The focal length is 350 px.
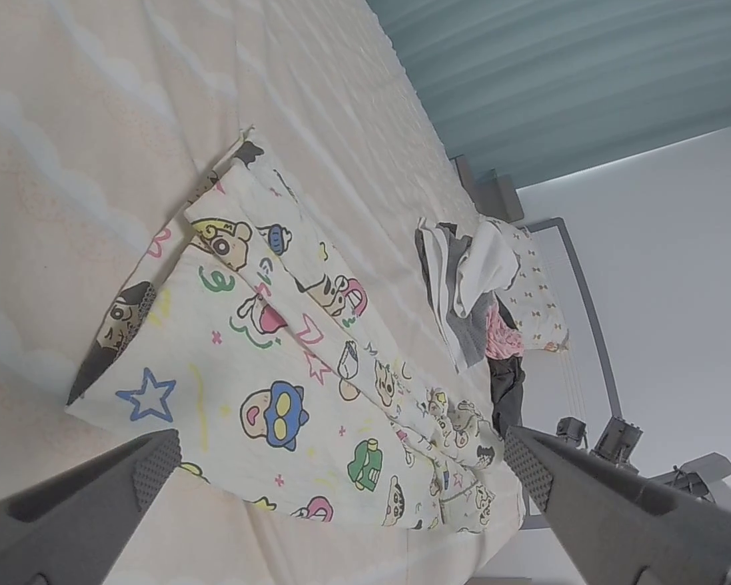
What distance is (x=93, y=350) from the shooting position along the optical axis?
121 millimetres

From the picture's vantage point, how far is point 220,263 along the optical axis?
7.08 inches

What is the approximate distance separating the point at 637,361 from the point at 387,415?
5.068ft

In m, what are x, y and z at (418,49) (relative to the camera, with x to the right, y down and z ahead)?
(0.233, -1.000, 1.228)

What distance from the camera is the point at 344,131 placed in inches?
17.17

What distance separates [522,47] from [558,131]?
0.566 metres

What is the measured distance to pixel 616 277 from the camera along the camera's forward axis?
149.0 centimetres

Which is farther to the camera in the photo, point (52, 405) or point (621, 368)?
point (621, 368)

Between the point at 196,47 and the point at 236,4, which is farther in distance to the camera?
the point at 236,4

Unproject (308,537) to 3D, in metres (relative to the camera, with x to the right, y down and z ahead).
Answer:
(-0.036, 0.168, 0.209)

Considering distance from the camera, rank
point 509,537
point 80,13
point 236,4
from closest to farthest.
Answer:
point 80,13, point 236,4, point 509,537

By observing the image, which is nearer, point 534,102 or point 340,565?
point 340,565

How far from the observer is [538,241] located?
5.761 feet

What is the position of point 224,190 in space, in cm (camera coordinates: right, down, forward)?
(-7.7, -5.6, 17.6)

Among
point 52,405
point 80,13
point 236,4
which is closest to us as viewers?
point 52,405

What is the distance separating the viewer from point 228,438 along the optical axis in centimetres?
16.1

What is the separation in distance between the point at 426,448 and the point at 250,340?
282 mm

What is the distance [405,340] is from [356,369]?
0.593ft

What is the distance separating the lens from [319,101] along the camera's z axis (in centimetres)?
38.7

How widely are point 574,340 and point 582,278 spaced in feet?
1.066

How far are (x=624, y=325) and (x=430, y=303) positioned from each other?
1.338 metres

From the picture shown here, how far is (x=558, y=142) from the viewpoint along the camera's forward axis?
166.2 cm

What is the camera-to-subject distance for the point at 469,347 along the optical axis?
0.659 meters
